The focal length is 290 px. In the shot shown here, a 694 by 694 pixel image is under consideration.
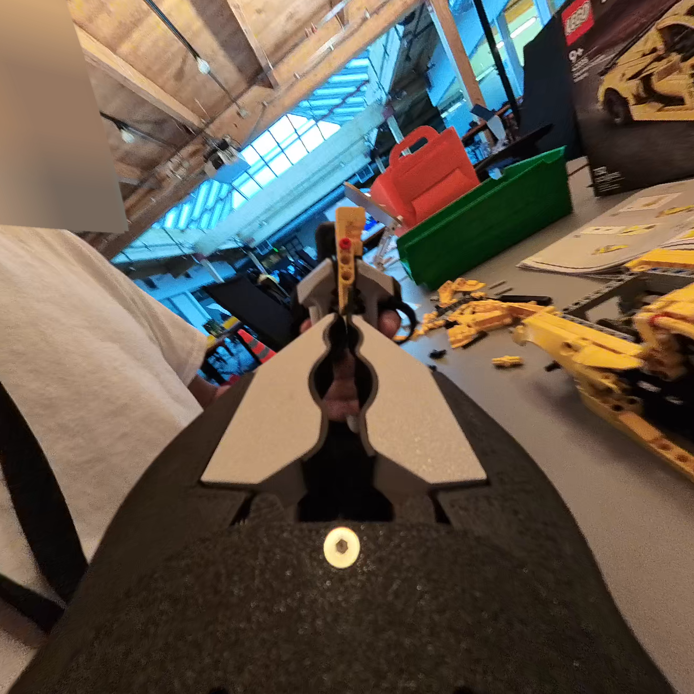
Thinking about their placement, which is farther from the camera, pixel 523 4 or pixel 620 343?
pixel 523 4

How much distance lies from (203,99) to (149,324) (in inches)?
201.98

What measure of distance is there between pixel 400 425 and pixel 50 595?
7.49 inches

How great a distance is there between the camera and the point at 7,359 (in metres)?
0.165

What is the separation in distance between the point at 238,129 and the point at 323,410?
17.515 ft

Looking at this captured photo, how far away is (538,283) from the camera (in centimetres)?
36.5

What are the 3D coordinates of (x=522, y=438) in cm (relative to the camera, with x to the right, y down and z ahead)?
(12.2, 6.4, 20.2)

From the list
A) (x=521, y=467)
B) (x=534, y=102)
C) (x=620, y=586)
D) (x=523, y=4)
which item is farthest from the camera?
(x=523, y=4)

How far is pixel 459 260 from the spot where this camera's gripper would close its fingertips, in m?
0.455

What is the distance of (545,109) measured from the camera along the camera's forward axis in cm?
109.5

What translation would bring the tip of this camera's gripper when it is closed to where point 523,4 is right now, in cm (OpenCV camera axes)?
(266.1, -515.0, 424.3)

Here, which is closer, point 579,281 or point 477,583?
point 477,583

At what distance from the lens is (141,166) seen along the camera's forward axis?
4.227m

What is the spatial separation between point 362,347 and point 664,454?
164 mm

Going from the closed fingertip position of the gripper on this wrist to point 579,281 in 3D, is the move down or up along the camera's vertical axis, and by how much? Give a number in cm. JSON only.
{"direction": "up", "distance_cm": 5.7}

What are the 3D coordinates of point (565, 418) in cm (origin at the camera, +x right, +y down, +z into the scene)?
(14.8, 4.8, 19.7)

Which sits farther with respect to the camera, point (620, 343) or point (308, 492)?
point (308, 492)

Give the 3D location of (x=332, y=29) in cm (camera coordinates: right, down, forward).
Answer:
(-19.9, -431.6, 395.3)

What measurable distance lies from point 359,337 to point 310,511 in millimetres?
178

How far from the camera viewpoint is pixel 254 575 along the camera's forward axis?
4.6cm

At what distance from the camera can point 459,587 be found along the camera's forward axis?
45mm

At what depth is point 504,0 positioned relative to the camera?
4303 mm

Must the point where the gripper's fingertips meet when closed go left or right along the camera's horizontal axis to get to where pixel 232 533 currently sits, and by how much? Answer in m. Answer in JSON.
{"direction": "left", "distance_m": 0.019}

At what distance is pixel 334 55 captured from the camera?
13.490 feet

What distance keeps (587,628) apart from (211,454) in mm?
75

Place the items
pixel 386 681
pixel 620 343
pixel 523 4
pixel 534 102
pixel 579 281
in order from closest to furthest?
pixel 386 681 < pixel 620 343 < pixel 579 281 < pixel 534 102 < pixel 523 4

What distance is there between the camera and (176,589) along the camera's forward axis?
0.147ft
